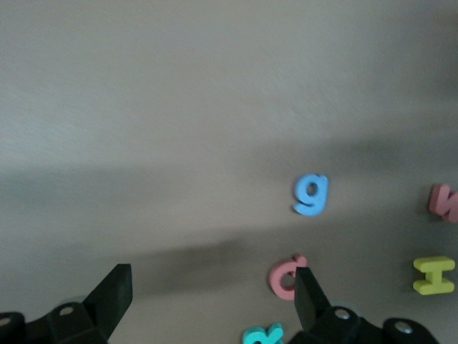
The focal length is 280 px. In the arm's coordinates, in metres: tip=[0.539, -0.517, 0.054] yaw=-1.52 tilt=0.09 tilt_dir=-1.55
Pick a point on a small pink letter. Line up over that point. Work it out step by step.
Small pink letter: at (442, 200)
Going straight down, the gripper lands at: (211, 245)
Gap right in the picture ≈ 0.195 m
Gap up in the picture ≈ 0.030 m
Picture right, in the arm's axes = (cos(yaw), sin(yaw)) = (cos(-1.52), sin(-1.52)) = (0.051, -0.999)
Picture up, in the arm's axes = (-sin(yaw), cos(yaw)) = (0.999, 0.051)
Move = gap right * picture right + gap up * picture up = 0.195 * (0.051, -0.999) + 0.030 * (0.999, 0.051) = (0.040, -0.193) m
Target = tip + move = (0.539, -0.517) + (0.040, -0.193) = (0.579, -0.710) m
Length of the move = sqrt(0.040^2 + (-0.193)^2) = 0.197 m
Lined up already (within 0.02 m)? 0.197 >= 0.02, so no
